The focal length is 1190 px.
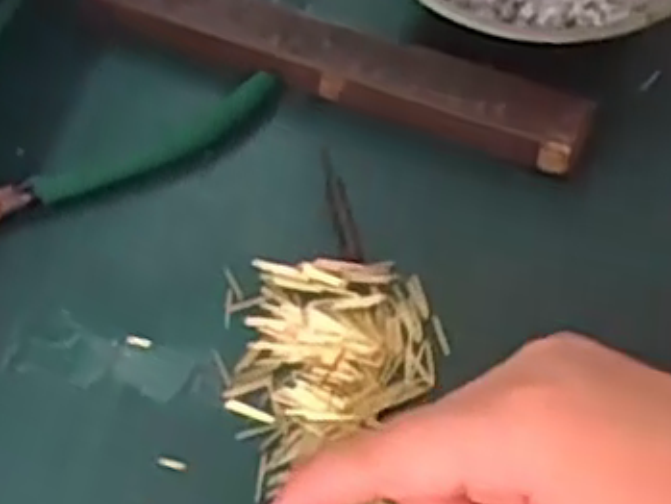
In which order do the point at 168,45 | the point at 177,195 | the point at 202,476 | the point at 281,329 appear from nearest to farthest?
the point at 202,476 → the point at 281,329 → the point at 177,195 → the point at 168,45

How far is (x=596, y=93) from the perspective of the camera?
1.399 feet

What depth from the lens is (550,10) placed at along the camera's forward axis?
1.527ft

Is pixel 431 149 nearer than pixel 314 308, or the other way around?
pixel 314 308

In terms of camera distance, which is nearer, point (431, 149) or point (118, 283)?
point (118, 283)

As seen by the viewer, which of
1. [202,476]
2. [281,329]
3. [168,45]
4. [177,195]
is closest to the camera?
[202,476]

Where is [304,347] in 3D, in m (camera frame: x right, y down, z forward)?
(-0.010, 0.030, 0.371)

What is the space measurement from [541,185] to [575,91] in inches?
1.56

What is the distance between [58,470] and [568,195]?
0.637 feet

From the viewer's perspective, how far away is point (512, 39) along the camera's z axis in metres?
0.421

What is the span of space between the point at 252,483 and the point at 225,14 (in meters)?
0.193

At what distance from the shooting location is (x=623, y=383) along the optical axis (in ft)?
0.926

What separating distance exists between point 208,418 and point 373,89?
0.144 meters

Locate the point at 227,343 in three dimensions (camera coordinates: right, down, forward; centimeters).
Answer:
(-3.4, 2.9, 37.4)

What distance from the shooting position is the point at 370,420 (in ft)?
1.164

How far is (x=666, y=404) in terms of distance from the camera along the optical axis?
0.283 meters

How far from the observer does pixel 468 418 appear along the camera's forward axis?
27.5 cm

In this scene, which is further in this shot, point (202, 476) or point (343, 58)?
point (343, 58)

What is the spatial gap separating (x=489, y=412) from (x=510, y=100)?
7.11 inches

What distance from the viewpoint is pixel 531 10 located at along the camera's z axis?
0.467 meters

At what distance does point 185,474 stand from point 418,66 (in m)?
0.176

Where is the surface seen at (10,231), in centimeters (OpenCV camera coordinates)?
(-10.9, -0.7, 40.4)

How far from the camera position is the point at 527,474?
0.265m
